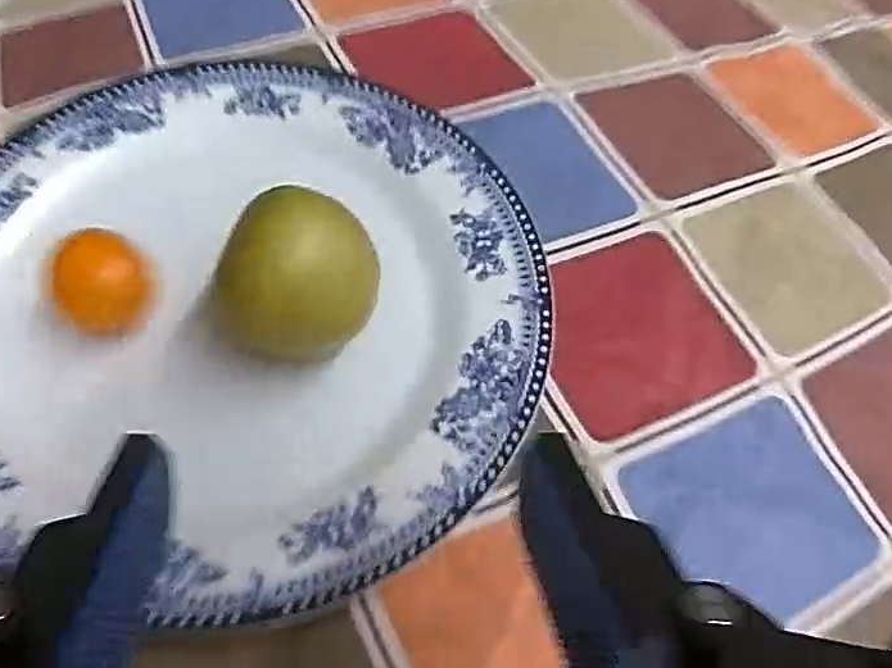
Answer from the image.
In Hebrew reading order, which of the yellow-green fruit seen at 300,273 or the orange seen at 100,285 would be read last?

the orange

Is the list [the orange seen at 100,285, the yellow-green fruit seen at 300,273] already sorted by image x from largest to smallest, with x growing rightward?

no

